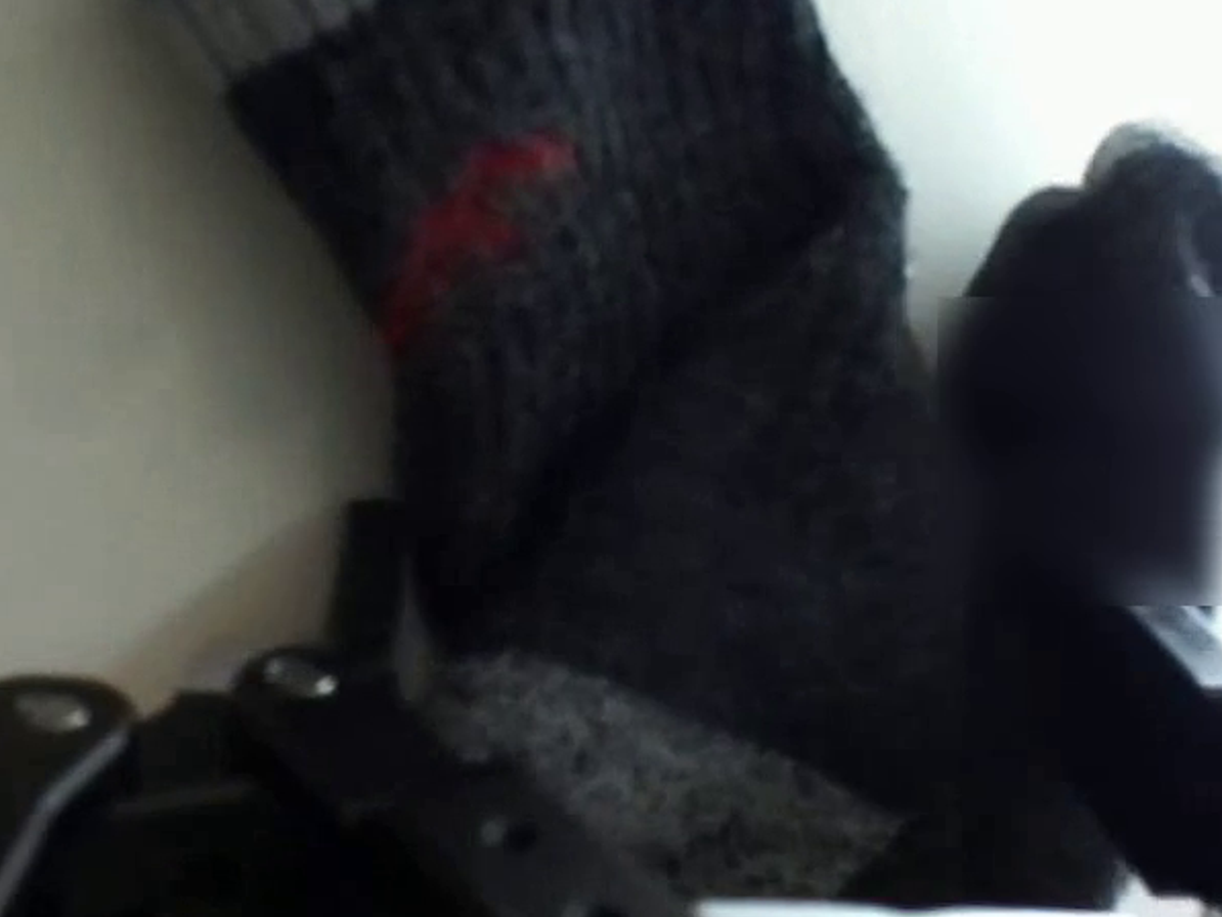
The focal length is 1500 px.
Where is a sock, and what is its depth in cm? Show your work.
Location: (633, 119)
Endpoints: (390, 415), (905, 198)
Apparent span = √((905 − 390)² + (415 − 198)²) = 559 px
Actual span ≈ 5.9 cm
Distance from the camera = focal length × actual span ÷ apparent span = 1500 × 5.9 ÷ 559 = 15.8 cm
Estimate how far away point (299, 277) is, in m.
0.15
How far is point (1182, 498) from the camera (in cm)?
14.7
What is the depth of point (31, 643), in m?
0.14
